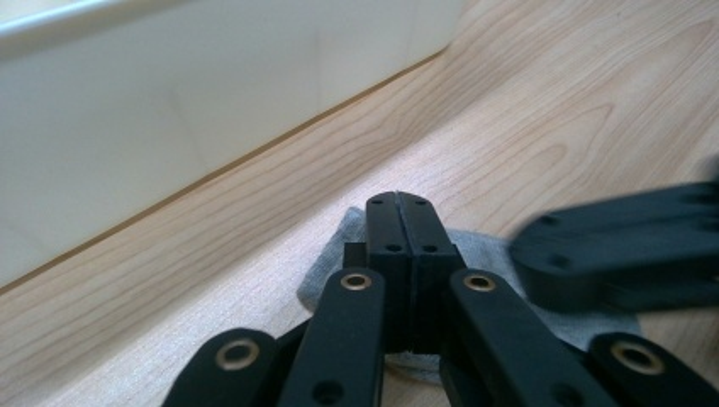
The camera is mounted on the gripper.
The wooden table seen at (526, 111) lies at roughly 0.189m from the camera.
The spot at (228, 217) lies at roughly 0.144m from the camera.
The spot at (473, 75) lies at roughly 0.205m from the camera.
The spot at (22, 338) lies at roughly 0.114m from the camera.
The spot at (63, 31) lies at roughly 0.085m from the camera.
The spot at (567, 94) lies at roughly 0.198m from the camera.
